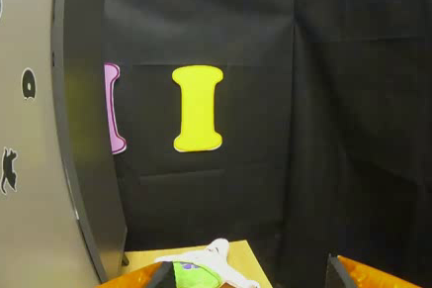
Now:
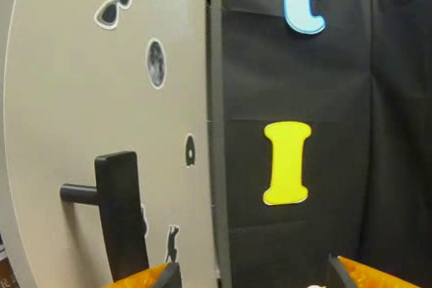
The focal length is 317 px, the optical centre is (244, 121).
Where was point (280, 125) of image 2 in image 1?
[189, 69]
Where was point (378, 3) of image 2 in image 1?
out of view
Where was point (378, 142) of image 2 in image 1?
[300, 90]
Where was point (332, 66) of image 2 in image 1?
[250, 11]
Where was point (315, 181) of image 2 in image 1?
[230, 128]
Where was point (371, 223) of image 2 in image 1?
[296, 175]
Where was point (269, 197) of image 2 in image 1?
[180, 143]
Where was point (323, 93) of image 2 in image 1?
[239, 37]
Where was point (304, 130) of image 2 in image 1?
[216, 74]
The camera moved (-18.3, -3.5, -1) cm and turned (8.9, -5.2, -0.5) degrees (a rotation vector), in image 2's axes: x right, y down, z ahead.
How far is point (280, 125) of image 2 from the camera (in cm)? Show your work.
Match in image 1: (189, 69)
Lens distortion: too large to triangulate
Estimated depth ≈ 96.8 cm
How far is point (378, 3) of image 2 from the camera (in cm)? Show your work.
Match in image 1: out of view, so can't triangulate
Estimated depth ≈ 100.1 cm
